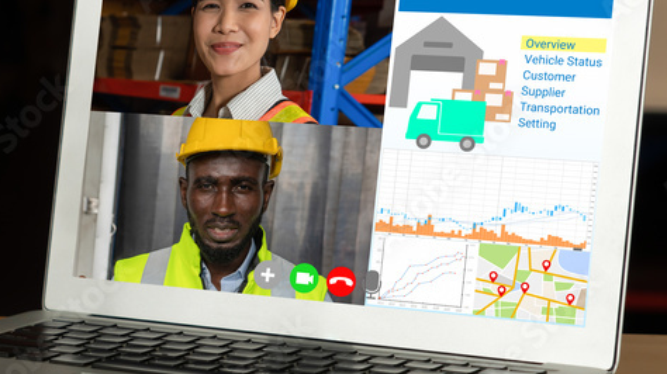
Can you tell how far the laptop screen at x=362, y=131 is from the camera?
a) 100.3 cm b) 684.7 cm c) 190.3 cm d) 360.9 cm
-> a)
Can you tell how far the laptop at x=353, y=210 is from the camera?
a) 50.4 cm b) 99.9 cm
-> b)
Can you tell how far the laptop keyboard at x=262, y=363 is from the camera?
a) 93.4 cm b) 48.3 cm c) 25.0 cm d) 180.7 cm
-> a)
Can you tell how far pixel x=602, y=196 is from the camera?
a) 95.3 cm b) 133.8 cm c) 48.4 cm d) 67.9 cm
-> a)
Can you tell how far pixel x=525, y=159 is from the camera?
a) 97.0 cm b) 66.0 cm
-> a)
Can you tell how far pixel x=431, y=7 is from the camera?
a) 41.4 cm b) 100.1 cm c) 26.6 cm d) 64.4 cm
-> b)
